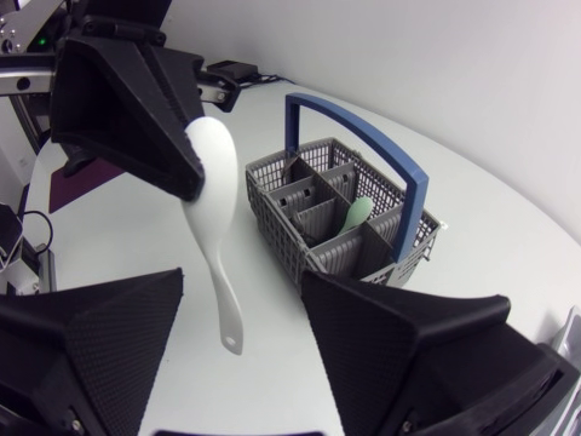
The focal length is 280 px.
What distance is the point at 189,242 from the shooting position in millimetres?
424

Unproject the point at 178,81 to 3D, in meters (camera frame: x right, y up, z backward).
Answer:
(-0.045, 0.057, -0.097)

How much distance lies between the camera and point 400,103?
2.187 feet

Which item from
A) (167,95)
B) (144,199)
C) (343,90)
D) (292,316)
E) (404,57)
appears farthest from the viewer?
(343,90)

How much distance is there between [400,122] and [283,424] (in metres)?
0.74

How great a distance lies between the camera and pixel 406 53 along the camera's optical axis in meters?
0.56

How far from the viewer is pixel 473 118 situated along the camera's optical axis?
1.695 ft

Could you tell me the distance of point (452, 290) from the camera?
34.6 centimetres

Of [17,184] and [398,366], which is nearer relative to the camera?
[398,366]

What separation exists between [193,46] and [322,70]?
3.489ft

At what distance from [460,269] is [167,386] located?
0.44 metres

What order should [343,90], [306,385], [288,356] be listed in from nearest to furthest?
[306,385], [288,356], [343,90]

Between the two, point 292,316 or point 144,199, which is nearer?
point 292,316

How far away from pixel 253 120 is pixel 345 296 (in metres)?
0.71

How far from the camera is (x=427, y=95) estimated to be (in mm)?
585

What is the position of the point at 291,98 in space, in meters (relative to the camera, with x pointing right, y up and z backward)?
(0.004, 0.142, -0.308)

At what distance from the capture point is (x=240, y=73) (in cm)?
94.7

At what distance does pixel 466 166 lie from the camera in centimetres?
54.9

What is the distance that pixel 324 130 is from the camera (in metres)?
0.67

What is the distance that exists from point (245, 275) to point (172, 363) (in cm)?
16.0

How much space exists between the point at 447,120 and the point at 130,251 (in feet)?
2.47

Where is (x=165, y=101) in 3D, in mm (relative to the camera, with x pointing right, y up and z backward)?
(-45, 43, -86)

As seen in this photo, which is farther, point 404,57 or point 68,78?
point 404,57
